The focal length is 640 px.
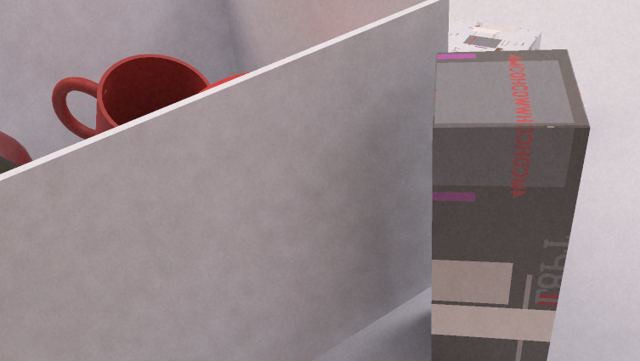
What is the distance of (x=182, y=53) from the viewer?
23.58 inches

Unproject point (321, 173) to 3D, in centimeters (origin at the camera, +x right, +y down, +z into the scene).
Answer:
(0.1, -0.4, 35.4)

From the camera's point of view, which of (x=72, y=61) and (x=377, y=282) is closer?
(x=377, y=282)

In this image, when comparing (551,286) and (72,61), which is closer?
(551,286)

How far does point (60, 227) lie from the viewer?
277mm

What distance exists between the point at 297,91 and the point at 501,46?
0.302m

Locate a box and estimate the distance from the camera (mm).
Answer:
[501, 215], 306 mm

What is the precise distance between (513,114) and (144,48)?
393 mm

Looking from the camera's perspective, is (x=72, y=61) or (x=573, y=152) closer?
(x=573, y=152)

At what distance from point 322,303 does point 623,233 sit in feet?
0.828

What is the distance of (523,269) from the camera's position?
0.325 meters

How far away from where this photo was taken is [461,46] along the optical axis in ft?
1.856

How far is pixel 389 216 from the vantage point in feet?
1.338

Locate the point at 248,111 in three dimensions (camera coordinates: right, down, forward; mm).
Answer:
(-34, -33, 306)

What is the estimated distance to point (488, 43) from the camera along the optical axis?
56.4cm

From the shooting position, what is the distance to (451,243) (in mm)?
322

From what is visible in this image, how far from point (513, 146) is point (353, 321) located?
0.204 meters

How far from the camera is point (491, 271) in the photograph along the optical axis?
0.329 meters
